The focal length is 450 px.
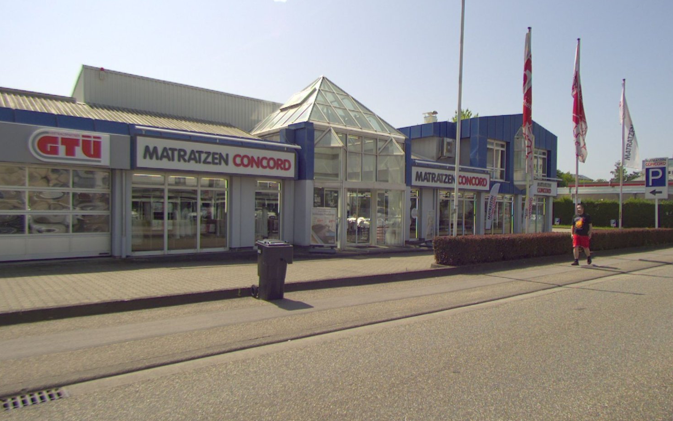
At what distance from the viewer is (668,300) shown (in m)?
7.97

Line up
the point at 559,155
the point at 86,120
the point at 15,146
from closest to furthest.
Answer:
the point at 15,146 < the point at 86,120 < the point at 559,155

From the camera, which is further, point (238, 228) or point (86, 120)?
point (238, 228)

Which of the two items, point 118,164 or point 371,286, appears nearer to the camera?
point 371,286

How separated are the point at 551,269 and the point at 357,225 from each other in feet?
26.9

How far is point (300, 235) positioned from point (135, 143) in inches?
251

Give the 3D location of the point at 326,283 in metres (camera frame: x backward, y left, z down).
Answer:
(-8.49, 0.18, 1.32)

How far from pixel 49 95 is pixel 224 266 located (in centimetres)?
1005

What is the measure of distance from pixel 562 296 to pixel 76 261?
12.2 m

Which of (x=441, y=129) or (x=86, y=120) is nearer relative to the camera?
(x=86, y=120)

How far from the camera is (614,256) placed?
51.5ft

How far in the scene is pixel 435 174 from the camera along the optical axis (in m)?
21.4

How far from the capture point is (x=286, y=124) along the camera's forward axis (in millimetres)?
17800

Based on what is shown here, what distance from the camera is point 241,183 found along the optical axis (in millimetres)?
15717

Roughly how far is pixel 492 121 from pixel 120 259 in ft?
65.8

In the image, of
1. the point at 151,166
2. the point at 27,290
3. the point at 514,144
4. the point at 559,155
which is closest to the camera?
the point at 27,290

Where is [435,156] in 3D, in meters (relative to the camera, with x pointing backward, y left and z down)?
(-24.90, -5.53, -2.86)

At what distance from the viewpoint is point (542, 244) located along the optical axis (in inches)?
554

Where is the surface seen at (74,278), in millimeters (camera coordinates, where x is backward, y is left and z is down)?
(-9507, 5397, 1352)

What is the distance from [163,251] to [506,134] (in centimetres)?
1999

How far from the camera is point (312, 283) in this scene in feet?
27.2

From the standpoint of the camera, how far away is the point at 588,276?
10.9 meters

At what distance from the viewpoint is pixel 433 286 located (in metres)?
9.04
